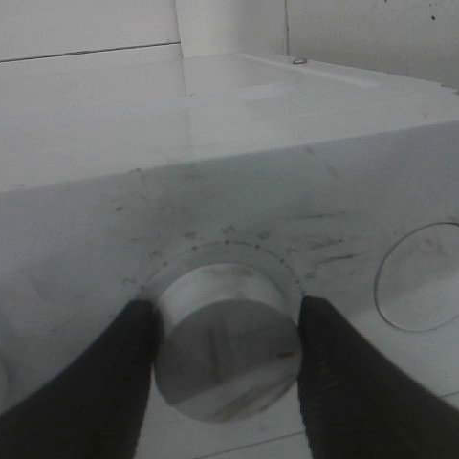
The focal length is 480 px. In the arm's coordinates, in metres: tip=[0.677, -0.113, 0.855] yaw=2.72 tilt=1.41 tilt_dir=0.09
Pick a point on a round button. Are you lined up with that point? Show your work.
Round button: at (431, 277)
Going straight down, the gripper lands at: (223, 335)
Error right in the image ≈ -0.009 m, ignoring height (the point only appears right of the landing spot because of the viewpoint)
Error up in the image ≈ -0.004 m
Image right, in the arm's axes = (cos(yaw), sin(yaw)) = (cos(2.72), sin(2.72)) = (-0.912, 0.409)
Image up, in the arm's axes = (-sin(yaw), cos(yaw)) = (-0.409, -0.912)
Move = error right * image right + error up * image up = -0.009 * (-0.912, 0.409) + (-0.004) * (-0.409, -0.912) = (0.010, 0.000) m
Goal = tip + move = (0.677, -0.113) + (0.010, 0.000) = (0.687, -0.113) m
Distance to move = sqrt(0.010^2 + 0.000^2) = 0.010 m
Lined up (within 0.02 m)? 0.010 < 0.02, so yes
